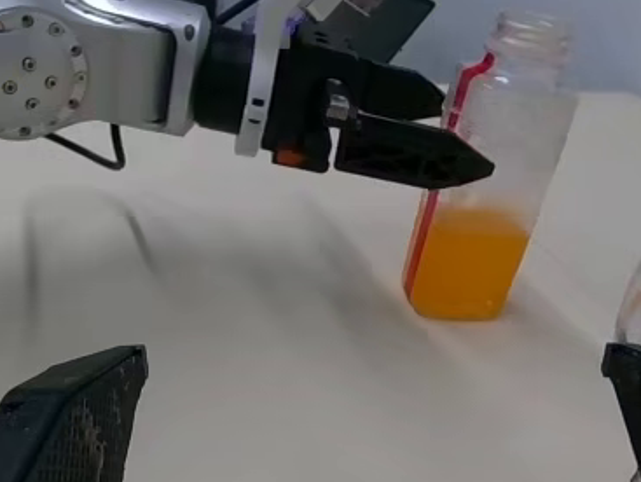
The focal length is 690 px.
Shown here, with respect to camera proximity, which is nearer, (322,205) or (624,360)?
(624,360)

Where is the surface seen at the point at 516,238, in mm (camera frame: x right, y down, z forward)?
(105, -1, 369)

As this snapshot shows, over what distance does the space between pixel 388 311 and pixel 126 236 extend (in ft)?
0.525

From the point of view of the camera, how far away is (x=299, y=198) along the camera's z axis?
1.590ft

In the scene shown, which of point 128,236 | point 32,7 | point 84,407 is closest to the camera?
point 84,407

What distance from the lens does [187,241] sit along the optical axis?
1.344 ft

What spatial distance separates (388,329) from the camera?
36.7 cm

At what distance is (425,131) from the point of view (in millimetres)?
331

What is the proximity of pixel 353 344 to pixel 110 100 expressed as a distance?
170mm

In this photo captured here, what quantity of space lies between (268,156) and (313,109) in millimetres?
191

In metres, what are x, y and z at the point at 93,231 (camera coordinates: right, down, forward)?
(-0.134, -0.005, 0.404)

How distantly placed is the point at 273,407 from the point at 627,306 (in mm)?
163

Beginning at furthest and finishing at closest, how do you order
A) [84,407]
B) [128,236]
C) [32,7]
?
1. [128,236]
2. [32,7]
3. [84,407]

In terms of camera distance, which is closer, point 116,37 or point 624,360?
point 624,360

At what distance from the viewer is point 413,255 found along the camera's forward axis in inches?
15.00

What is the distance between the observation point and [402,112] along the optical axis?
0.390 m

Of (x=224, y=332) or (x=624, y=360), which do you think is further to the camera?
(x=224, y=332)

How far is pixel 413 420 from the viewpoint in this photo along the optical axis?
1.014 ft

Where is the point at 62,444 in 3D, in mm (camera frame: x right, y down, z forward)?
(-27, 21, 69)

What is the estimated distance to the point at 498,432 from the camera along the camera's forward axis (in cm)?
31.1

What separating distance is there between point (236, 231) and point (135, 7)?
14.9 cm

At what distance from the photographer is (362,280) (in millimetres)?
405

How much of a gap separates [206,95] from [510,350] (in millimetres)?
208
